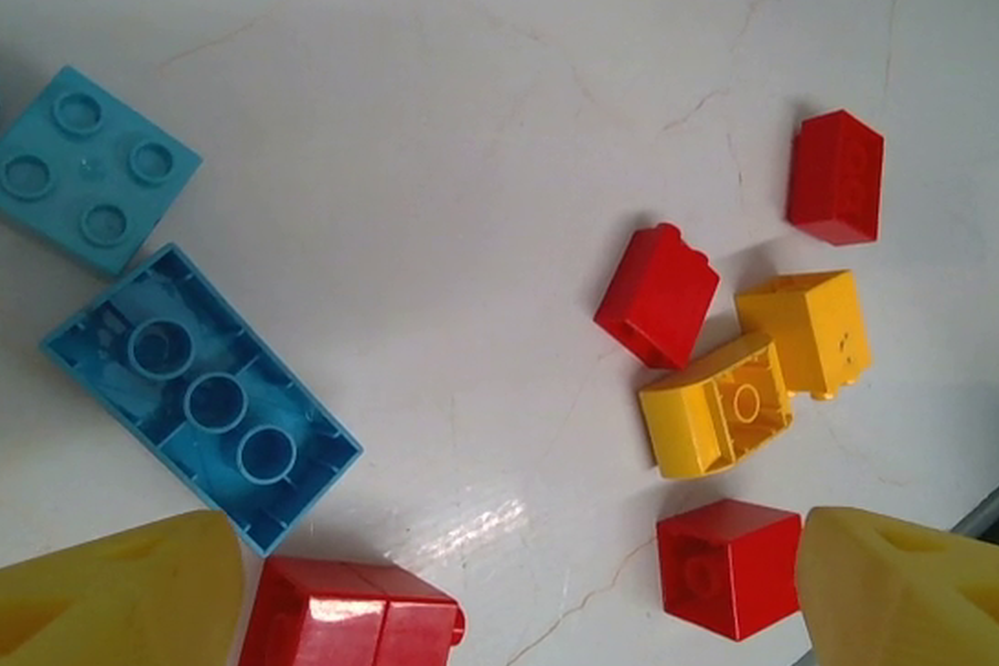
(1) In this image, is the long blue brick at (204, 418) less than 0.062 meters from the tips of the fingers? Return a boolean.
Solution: False
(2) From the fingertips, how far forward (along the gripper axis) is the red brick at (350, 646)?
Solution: About 0.035 meters.
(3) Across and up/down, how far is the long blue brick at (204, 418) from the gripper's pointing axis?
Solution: Left 0.067 meters, then down 0.022 meters.
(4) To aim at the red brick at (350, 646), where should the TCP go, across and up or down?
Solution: Left 0.035 meters, then down 0.066 meters.
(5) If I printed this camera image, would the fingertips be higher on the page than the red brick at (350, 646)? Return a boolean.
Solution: True.
